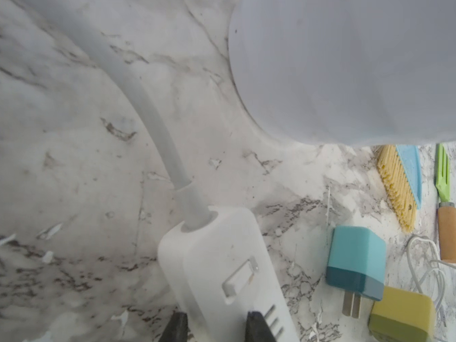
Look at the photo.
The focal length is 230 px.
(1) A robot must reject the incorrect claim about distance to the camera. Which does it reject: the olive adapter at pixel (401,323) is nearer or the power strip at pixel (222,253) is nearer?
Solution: The olive adapter is nearer
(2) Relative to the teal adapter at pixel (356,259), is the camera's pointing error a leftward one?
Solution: Yes
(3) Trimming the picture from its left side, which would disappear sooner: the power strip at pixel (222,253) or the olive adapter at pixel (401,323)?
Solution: The power strip
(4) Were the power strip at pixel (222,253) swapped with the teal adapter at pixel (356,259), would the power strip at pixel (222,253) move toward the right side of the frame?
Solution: Yes
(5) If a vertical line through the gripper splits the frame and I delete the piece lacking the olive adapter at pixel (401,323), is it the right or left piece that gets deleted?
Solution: Left
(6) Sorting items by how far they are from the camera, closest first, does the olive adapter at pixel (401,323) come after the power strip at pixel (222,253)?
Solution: Yes
